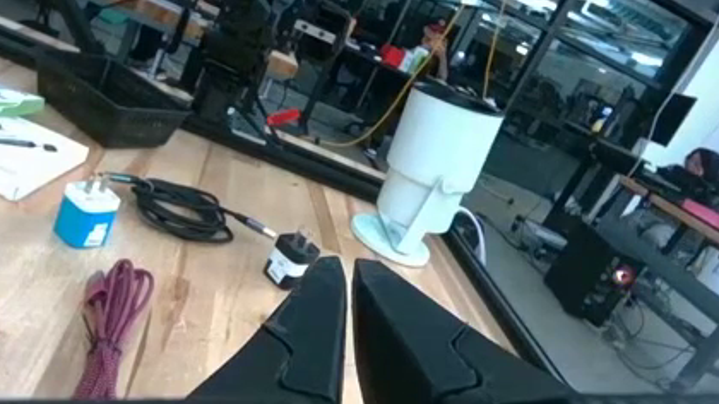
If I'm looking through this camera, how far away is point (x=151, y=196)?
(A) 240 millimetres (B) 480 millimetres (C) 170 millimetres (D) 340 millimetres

B

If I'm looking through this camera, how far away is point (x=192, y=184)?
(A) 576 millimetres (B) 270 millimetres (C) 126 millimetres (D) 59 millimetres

A

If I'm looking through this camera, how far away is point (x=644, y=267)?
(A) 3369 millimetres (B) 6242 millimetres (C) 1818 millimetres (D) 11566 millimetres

A

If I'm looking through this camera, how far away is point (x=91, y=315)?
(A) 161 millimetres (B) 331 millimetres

B

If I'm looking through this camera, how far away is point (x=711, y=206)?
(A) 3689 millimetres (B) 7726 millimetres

A

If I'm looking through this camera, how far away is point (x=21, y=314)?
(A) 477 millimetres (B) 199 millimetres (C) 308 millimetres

C

